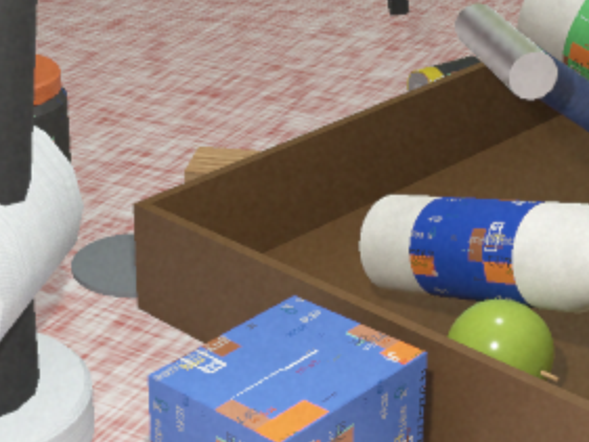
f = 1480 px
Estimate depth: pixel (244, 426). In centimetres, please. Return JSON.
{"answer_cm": 69}
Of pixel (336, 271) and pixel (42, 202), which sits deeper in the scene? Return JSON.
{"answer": "pixel (336, 271)"}
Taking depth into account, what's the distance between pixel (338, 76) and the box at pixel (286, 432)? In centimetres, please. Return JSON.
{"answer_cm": 69}
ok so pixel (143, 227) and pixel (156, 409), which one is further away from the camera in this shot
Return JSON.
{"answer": "pixel (143, 227)"}
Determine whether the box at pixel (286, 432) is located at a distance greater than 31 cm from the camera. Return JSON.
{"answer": true}
